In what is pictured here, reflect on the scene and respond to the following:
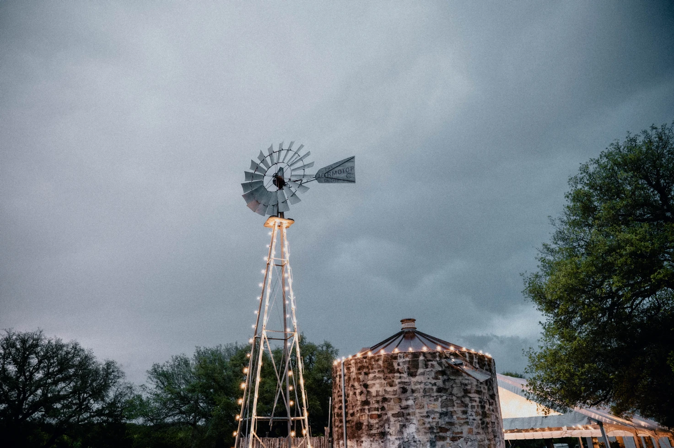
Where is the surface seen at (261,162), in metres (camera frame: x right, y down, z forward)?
(-2.67, -2.19, 14.27)

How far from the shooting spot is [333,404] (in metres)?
12.3

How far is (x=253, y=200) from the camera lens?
13.8 m

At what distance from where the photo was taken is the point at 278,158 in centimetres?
1442

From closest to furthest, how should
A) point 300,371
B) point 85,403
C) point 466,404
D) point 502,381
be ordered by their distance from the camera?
point 466,404 → point 300,371 → point 502,381 → point 85,403

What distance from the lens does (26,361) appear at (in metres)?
23.7

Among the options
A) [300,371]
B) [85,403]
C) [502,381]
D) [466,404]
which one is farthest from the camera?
[85,403]

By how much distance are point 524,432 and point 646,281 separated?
777cm

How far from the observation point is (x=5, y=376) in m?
22.4

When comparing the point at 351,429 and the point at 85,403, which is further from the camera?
the point at 85,403

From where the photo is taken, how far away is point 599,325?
11828mm

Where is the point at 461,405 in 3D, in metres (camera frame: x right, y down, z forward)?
(3.19, 4.64, 10.30)

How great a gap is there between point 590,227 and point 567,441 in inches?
1180

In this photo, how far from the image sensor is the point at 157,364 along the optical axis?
98.0 feet

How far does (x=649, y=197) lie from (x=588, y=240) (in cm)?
210

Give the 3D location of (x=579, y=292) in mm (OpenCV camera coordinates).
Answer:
(7135, 2026, 11883)

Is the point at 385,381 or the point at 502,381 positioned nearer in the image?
the point at 385,381

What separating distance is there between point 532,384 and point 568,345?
1940 mm

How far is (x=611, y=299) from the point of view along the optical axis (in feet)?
39.1

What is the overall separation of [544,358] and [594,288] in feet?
8.59

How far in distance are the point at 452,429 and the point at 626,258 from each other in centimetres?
628

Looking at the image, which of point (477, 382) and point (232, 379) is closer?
point (477, 382)

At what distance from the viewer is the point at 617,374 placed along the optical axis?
11188 millimetres
